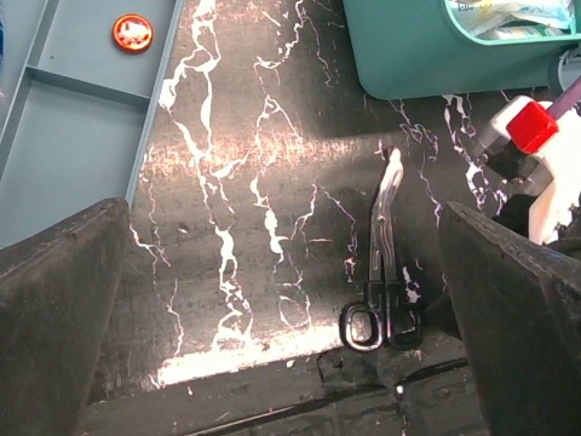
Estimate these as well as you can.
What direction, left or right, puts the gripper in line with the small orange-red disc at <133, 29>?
left
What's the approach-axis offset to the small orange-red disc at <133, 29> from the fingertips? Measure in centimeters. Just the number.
20.1
